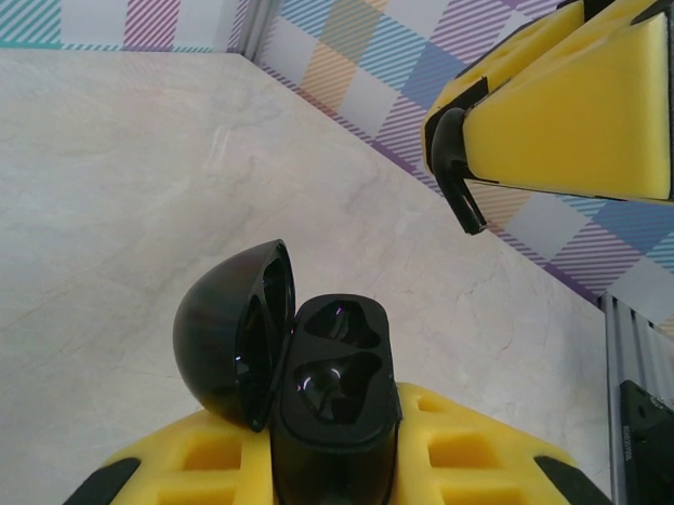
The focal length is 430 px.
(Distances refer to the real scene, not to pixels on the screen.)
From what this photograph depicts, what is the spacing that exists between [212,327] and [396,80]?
705mm

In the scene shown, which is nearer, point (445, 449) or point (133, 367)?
point (445, 449)

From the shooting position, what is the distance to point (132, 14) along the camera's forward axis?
0.566 meters

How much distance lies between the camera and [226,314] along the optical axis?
0.216 feet

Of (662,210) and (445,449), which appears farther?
(662,210)

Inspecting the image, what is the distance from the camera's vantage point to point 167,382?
251 mm

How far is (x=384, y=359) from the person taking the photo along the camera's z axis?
0.263ft

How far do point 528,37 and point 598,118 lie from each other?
2.11 inches

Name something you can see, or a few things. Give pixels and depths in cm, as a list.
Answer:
- black charging case (338,387): 7.7 cm

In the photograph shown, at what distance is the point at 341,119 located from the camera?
765mm

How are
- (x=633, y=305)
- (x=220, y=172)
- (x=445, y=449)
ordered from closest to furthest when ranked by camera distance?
1. (x=445, y=449)
2. (x=220, y=172)
3. (x=633, y=305)

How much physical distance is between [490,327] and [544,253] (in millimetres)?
298

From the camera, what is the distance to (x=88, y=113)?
16.32 inches

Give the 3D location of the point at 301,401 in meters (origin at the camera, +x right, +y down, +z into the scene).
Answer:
(-0.006, 0.024, 0.069)

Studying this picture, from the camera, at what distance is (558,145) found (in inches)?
3.45

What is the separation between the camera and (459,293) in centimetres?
46.3

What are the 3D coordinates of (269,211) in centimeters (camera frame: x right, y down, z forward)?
(-6.7, -4.1, 42.5)

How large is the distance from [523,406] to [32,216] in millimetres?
419
